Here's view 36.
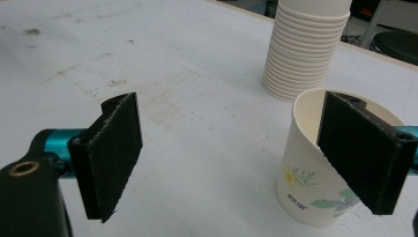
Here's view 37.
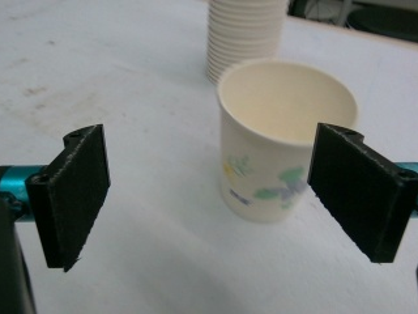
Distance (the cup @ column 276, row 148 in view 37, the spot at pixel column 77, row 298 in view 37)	13.0 centimetres
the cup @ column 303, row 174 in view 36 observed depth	15.7 centimetres
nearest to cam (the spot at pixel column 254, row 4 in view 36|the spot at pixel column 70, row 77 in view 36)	the spot at pixel column 70, row 77 in view 36
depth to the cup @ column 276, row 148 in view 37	13.5 centimetres
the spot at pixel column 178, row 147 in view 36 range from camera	23.3 centimetres
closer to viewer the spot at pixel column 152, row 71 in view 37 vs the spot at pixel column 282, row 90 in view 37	the spot at pixel column 282, row 90 in view 37
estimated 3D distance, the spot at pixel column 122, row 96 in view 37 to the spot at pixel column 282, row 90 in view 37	16.3 centimetres
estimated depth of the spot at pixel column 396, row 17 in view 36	149.8 centimetres
